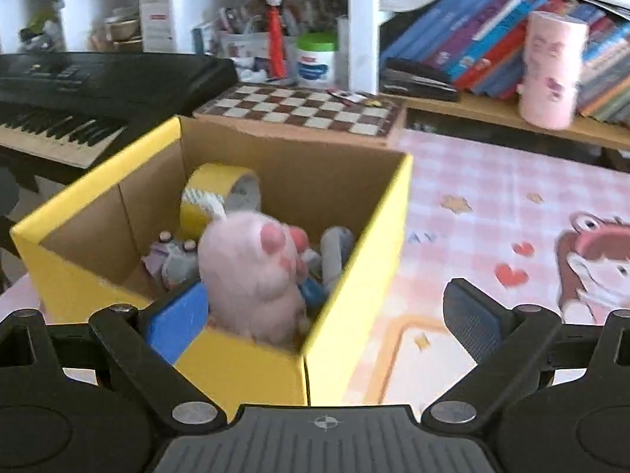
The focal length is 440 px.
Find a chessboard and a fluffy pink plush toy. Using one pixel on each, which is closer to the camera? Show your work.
Chessboard: at (272, 111), depth ≈ 60.5 cm
Fluffy pink plush toy: at (252, 268), depth ≈ 27.2 cm
Compare the depths: 27.2 < 60.5
Closer: fluffy pink plush toy
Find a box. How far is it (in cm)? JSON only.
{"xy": [82, 247], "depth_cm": 32.2}
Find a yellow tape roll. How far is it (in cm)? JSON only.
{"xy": [216, 191], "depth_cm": 35.9}
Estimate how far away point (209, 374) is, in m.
0.219
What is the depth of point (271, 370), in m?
0.193
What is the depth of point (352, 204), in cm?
38.2
